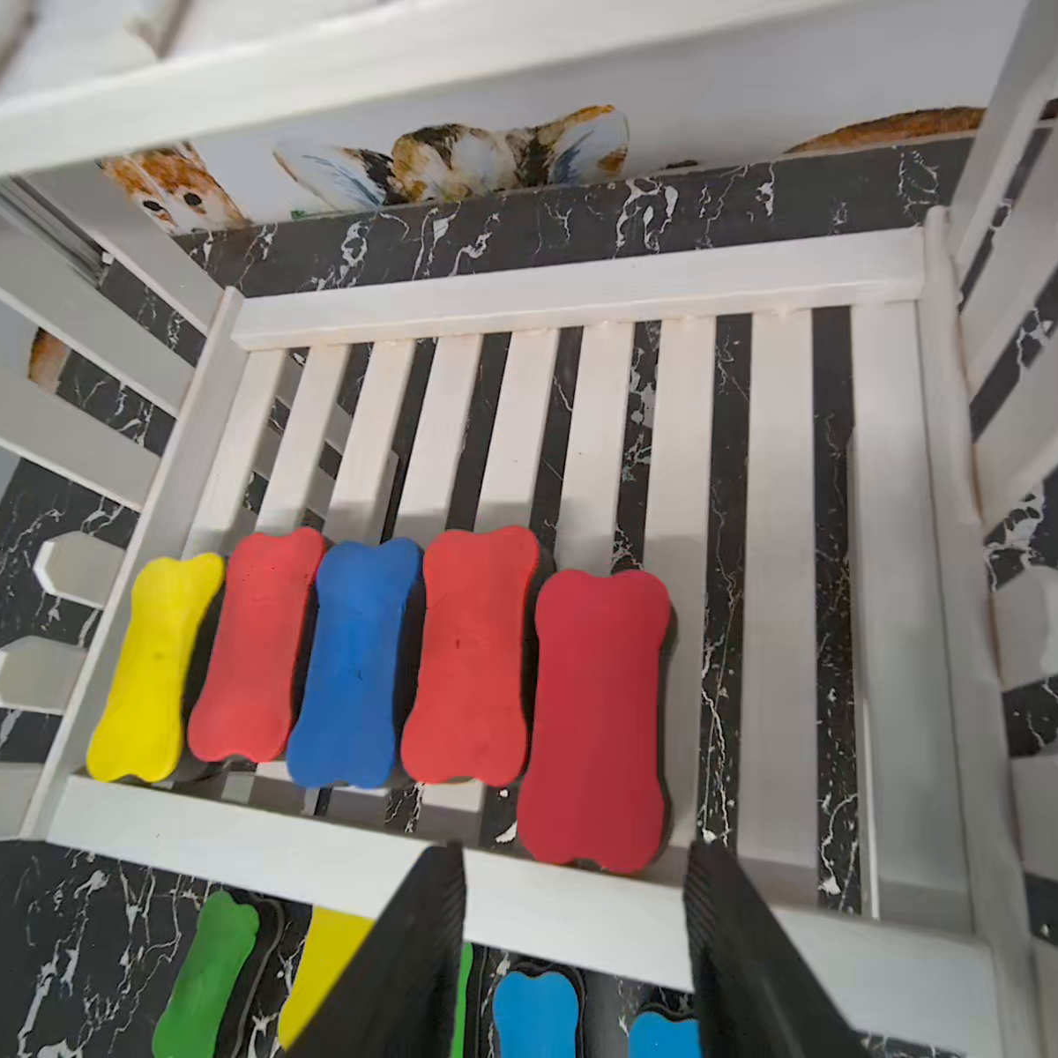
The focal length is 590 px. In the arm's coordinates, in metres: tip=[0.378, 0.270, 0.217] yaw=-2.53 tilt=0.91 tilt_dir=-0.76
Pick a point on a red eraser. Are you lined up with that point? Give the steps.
Red eraser: at (593, 802)
Spot straight below the gripper: (655, 858)
Error right in the image ≈ -0.015 m
Error up in the image ≈ 0.012 m
Image right, in the arm's axes = (cos(yaw), sin(yaw)) = (cos(-2.53), sin(-2.53)) = (-0.819, -0.574)
Image up, in the arm's axes = (-sin(yaw), cos(yaw)) = (0.574, -0.819)
Move = error right * image right + error up * image up = -0.015 * (-0.819, -0.574) + 0.012 * (0.574, -0.819) = (0.019, -0.001) m
Goal = tip + move = (0.378, 0.270) + (0.019, -0.001) = (0.397, 0.269) m
Length of the move = sqrt(0.019^2 + (-0.001)^2) = 0.019 m
Lined up (within 0.02 m)? 0.019 < 0.02, so yes
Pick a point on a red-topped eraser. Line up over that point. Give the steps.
Red-topped eraser: at (464, 736)
Spot straight below the gripper: (655, 858)
Error right in the image ≈ -0.052 m
Error up in the image ≈ 0.028 m
Image right, in the arm's axes = (cos(yaw), sin(yaw)) = (cos(-2.53), sin(-2.53)) = (-0.819, -0.574)
Image up, in the arm's axes = (-sin(yaw), cos(yaw)) = (0.574, -0.819)
Move = error right * image right + error up * image up = -0.052 * (-0.819, -0.574) + 0.028 * (0.574, -0.819) = (0.059, 0.007) m
Goal = tip + move = (0.378, 0.270) + (0.059, 0.007) = (0.437, 0.277) m
Length of the move = sqrt(0.059^2 + 0.007^2) = 0.059 m
Lined up already (within 0.02 m)? 0.059 >= 0.02, so no
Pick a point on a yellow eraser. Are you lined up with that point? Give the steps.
Yellow eraser: at (140, 729)
Spot straight below the gripper: (655, 858)
Error right in the image ≈ -0.163 m
Error up in the image ≈ 0.032 m
Image right, in the arm's axes = (cos(yaw), sin(yaw)) = (cos(-2.53), sin(-2.53)) = (-0.819, -0.574)
Image up, in the arm's axes = (-sin(yaw), cos(yaw)) = (0.574, -0.819)
Move = error right * image right + error up * image up = -0.163 * (-0.819, -0.574) + 0.032 * (0.574, -0.819) = (0.152, 0.067) m
Goal = tip + move = (0.378, 0.270) + (0.152, 0.067) = (0.530, 0.337) m
Length of the move = sqrt(0.152^2 + 0.067^2) = 0.166 m
Lined up (within 0.02 m)? 0.166 >= 0.02, so no
